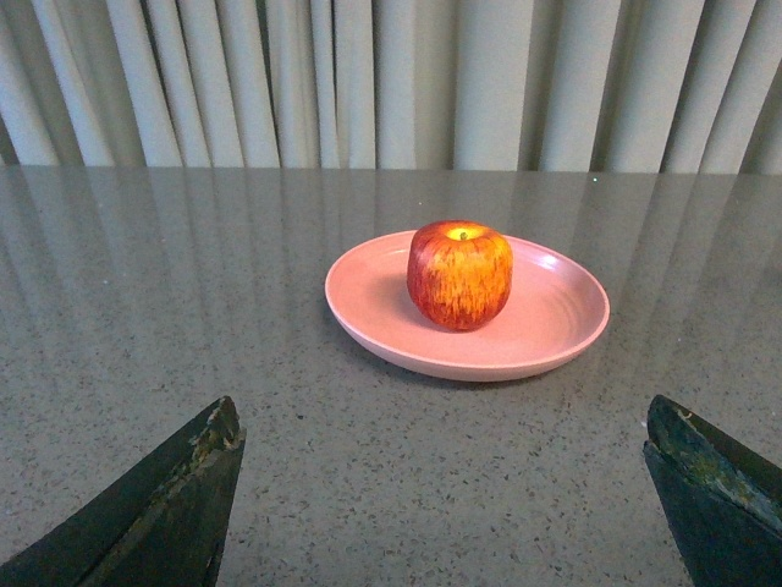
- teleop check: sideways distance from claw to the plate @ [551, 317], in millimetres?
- 106mm right, roughly.
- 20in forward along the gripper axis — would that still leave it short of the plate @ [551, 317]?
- no
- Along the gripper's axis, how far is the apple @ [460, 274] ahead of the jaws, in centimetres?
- 19cm more.
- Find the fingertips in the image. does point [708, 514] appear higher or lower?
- In the image, point [708, 514] appears lower than the fingertips.
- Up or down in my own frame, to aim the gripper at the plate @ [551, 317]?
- Move the gripper down.
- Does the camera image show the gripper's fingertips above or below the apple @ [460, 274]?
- In the camera image, the gripper's fingertips are below the apple @ [460, 274].
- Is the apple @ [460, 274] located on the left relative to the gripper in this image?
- no
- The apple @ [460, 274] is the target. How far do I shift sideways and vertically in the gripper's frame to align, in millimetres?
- It's 34mm right and 65mm down.
